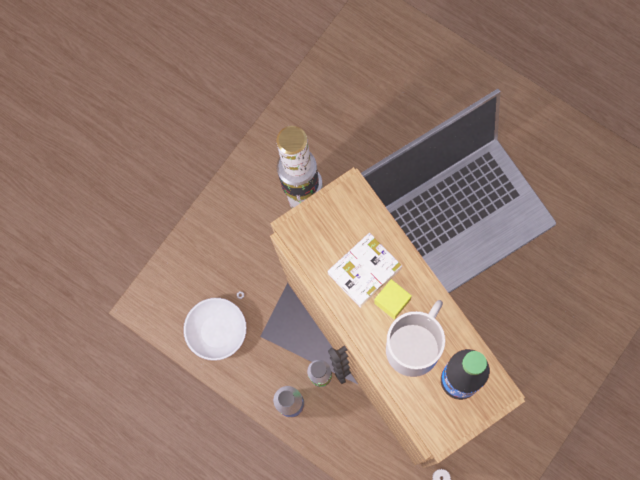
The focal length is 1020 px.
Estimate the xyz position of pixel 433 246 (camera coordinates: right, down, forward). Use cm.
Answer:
(22.8, 1.3, 204.5)

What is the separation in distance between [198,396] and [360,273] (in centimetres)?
127.2

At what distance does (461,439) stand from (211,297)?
694 millimetres

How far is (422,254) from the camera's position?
2042mm

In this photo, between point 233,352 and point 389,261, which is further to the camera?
point 233,352

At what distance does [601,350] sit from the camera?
1.99 meters

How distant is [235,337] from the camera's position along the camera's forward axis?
6.641 feet

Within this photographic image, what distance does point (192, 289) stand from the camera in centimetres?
206.0

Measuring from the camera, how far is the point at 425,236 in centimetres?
205.2

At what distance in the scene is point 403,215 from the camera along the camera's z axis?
6.772 ft

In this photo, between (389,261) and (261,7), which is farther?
(261,7)

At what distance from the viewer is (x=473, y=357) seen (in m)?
1.34

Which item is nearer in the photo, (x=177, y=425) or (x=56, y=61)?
(x=177, y=425)

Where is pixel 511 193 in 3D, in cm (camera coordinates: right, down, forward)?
(38.8, -9.4, 206.3)

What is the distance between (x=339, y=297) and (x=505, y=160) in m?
0.64

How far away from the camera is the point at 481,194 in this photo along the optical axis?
6.777 feet

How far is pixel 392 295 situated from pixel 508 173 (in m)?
0.62

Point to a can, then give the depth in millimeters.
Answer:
[294, 150], 1747 millimeters
